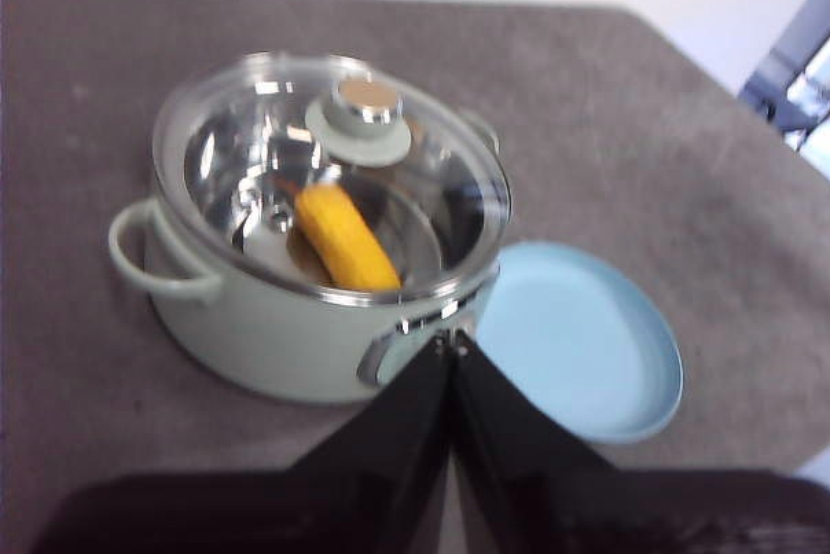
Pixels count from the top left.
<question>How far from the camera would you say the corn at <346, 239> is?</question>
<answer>I'd say 44.6cm.</answer>
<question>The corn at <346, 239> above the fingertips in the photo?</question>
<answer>Yes.</answer>
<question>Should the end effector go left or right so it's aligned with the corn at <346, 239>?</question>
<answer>left</answer>
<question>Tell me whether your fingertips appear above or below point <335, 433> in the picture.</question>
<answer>In the picture, the fingertips are above point <335, 433>.</answer>
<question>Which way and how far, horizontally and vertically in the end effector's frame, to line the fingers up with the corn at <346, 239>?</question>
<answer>You'd move 7.4cm left and 9.4cm down.</answer>
